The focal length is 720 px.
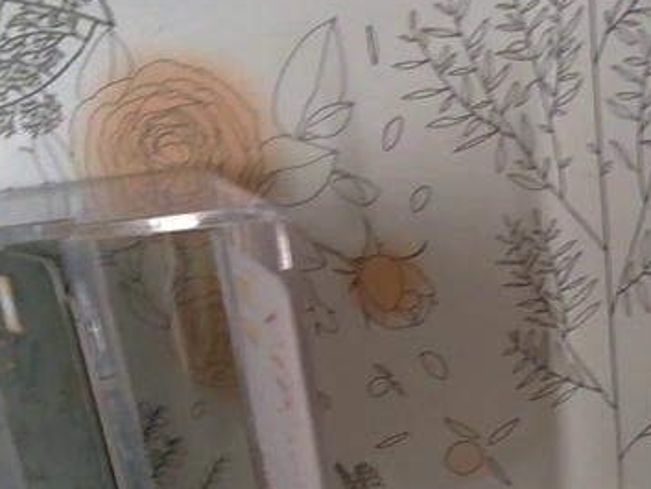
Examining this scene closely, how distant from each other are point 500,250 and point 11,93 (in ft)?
0.363

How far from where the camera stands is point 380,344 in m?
0.168

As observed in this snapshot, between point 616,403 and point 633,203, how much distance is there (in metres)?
0.049

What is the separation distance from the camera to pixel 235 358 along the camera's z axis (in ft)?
0.556

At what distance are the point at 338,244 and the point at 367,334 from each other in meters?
0.022

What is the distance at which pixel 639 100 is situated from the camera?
0.153 meters

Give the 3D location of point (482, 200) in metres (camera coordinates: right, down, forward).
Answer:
(0.035, -0.010, 0.159)

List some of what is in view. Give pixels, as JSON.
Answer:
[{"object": "greyish card", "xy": [24, 417]}]

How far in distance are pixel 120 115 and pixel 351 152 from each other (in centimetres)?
5.0

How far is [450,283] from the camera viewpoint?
0.537ft

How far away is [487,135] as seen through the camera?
0.156 meters

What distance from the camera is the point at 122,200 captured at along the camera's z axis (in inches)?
5.50

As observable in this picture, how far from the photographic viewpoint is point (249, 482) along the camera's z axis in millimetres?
176

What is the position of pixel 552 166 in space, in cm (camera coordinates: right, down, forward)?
(5.1, -1.7, 15.7)

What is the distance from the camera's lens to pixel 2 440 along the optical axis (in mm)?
173
